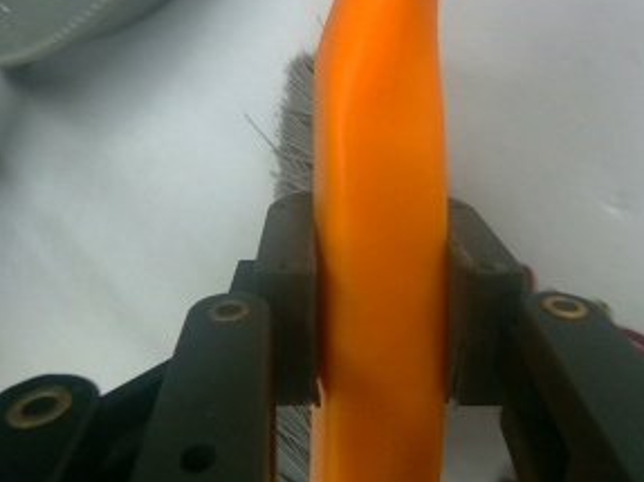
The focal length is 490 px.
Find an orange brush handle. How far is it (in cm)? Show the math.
Position in the image: (380, 119)
Opposite edges: (318, 239), (444, 240)
Size in the image = √((444 − 318)² + (240 − 239)²) = 126 px
Actual size ≈ 1.8 cm
Depth = focal length × actual size ÷ size in the image = 490 × 1.8 ÷ 126 = 7.0 cm
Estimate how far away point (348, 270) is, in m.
0.069
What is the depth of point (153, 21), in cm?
17.2
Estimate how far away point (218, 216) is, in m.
0.157
